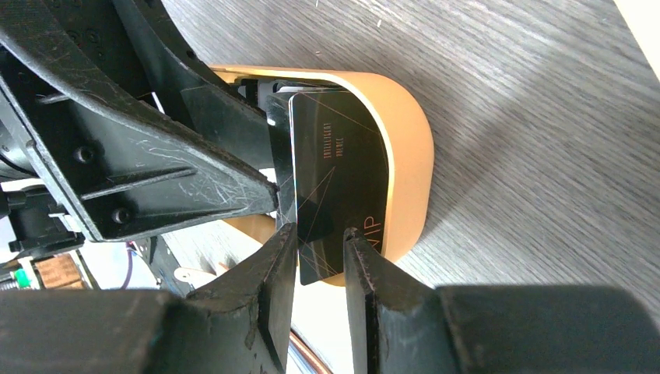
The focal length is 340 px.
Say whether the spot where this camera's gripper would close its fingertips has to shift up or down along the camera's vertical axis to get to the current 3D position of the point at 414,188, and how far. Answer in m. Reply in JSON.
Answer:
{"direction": "up", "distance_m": 0.019}

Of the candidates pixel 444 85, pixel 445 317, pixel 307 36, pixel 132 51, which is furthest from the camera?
pixel 307 36

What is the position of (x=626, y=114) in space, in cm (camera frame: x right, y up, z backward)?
(9.6, 2.4, -10.7)

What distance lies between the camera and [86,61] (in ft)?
0.412

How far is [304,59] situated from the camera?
0.196m

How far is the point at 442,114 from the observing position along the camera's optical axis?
0.148 m

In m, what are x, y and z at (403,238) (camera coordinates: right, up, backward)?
(0.034, -0.020, -0.147)

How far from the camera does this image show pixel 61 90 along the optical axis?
4.58 inches

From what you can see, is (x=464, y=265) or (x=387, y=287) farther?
(x=464, y=265)

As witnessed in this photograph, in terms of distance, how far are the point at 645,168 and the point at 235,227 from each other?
0.201 m

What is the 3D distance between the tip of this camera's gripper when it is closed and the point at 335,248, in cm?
1.1

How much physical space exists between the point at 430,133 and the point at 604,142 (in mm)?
60

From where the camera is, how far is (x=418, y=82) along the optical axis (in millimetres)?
153

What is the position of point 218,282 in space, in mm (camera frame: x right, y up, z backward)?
(-27, -23, -85)

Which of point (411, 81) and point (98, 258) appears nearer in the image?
point (411, 81)

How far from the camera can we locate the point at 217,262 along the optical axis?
0.355 metres

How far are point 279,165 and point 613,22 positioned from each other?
123 mm

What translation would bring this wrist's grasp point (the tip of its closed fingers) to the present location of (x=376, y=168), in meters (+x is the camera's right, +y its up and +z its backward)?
(0.026, 0.028, -0.002)

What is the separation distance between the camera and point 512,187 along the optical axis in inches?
5.37

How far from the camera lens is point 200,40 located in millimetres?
267

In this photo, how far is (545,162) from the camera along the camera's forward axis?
12.6 centimetres

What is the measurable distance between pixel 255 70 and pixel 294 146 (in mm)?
55

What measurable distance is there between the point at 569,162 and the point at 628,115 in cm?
2.2

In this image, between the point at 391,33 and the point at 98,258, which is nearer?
the point at 391,33

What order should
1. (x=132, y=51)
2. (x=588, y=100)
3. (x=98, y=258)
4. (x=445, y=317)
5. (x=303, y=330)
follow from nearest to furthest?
(x=445, y=317) → (x=588, y=100) → (x=132, y=51) → (x=303, y=330) → (x=98, y=258)

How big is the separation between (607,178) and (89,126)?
0.638 feet

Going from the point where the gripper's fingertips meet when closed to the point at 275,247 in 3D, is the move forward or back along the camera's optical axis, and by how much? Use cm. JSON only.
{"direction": "back", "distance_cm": 3.5}
